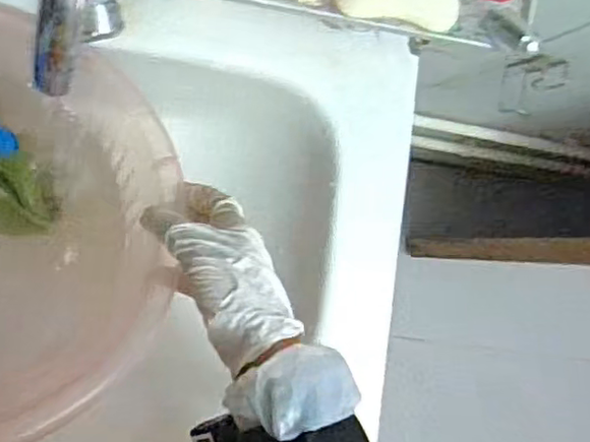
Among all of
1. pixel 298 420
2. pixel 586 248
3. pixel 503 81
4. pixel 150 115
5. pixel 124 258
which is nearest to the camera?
pixel 298 420

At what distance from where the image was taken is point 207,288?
398 mm

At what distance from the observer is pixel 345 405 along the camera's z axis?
383 mm

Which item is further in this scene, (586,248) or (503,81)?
(503,81)

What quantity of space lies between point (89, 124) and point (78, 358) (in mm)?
206

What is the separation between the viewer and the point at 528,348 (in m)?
0.81

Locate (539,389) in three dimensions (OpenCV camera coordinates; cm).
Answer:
(26.5, 18.7, 78.8)

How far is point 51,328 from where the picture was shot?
53.3cm

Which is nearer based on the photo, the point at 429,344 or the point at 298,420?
the point at 298,420

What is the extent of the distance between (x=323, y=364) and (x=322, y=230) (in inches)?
9.01

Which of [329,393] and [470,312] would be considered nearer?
[329,393]

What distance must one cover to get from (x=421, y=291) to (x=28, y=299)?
53.1 centimetres

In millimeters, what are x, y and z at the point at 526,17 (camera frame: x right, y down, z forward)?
(170, -153, 522)

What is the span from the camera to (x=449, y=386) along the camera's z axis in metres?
0.87

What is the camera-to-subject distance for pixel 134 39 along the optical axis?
55.2cm

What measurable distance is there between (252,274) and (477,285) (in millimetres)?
500

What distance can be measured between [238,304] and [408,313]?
0.54 m

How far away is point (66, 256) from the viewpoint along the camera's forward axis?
0.54m

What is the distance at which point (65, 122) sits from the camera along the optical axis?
0.54m

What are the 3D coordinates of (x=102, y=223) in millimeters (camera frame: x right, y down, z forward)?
(-170, 2, 550)

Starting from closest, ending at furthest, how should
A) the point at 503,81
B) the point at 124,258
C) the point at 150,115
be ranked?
the point at 150,115 < the point at 124,258 < the point at 503,81

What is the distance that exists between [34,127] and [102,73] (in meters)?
0.08

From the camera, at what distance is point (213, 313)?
0.40m
